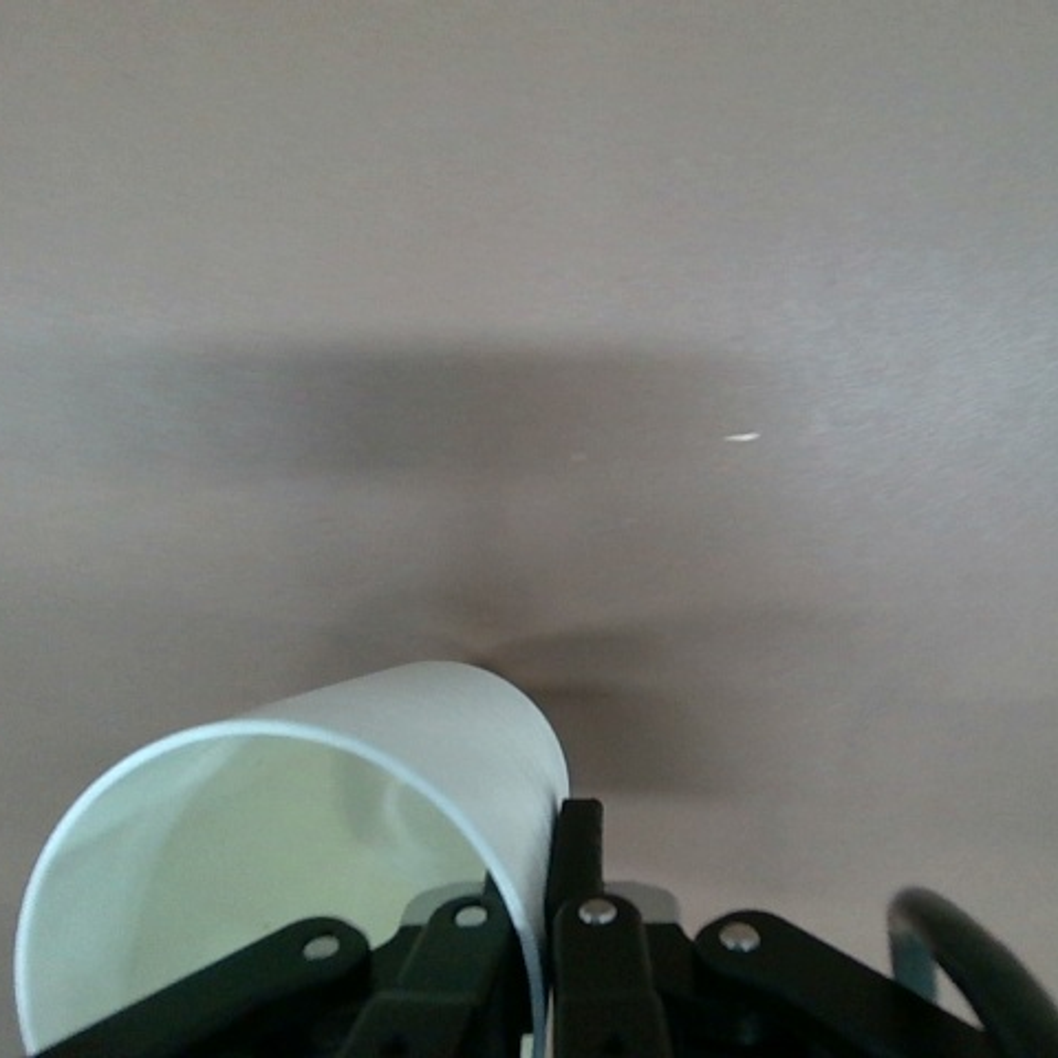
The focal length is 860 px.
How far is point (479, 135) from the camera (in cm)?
19.5
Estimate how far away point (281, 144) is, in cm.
19.9
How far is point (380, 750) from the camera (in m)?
0.12
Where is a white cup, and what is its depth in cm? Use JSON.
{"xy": [347, 799], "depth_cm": 19.2}
